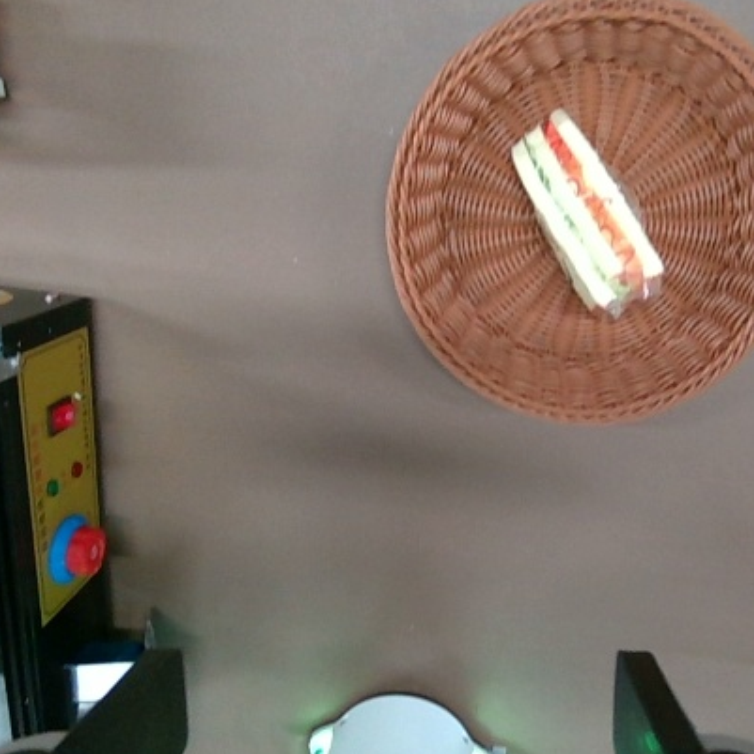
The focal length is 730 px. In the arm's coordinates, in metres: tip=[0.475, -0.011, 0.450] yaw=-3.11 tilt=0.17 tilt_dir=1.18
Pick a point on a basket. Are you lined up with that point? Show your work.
Basket: at (474, 298)
Where the gripper would land: (480, 318)
Offset right in the picture ~ -0.004 m
Offset up in the picture ~ 0.016 m
Picture right, in the arm's axes = (cos(yaw), sin(yaw)) = (cos(-3.11), sin(-3.11)) = (-1.000, -0.032)
Picture up, in the arm's axes = (-sin(yaw), cos(yaw)) = (0.032, -1.000)
Move = offset right * picture right + offset up * picture up = -0.004 * (-1.000, -0.032) + 0.016 * (0.032, -1.000) = (0.005, -0.016) m
Goal = tip + move = (0.475, -0.011) + (0.005, -0.016) = (0.480, -0.027) m
Distance to move = sqrt(0.005**2 + (-0.016)**2) = 0.017 m
Lined up (within 0.02 m)? 0.017 < 0.02, so yes
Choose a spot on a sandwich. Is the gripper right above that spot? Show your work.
Sandwich: at (589, 211)
Where the gripper would land: (480, 318)
Offset right in the picture ~ 0.073 m
Offset up in the picture ~ 0.085 m
Picture right, in the arm's axes = (cos(yaw), sin(yaw)) = (cos(-3.11), sin(-3.11)) = (-1.000, -0.032)
Picture up, in the arm's axes = (-sin(yaw), cos(yaw)) = (0.032, -1.000)
Move = offset right * picture right + offset up * picture up = 0.073 * (-1.000, -0.032) + 0.085 * (0.032, -1.000) = (-0.070, -0.087) m
Goal = tip + move = (0.475, -0.011) + (-0.070, -0.087) = (0.405, -0.098) m
Distance to move = sqrt((-0.070)**2 + (-0.087)**2) = 0.112 m
Lined up (within 0.02 m)? 0.112 >= 0.02, so no
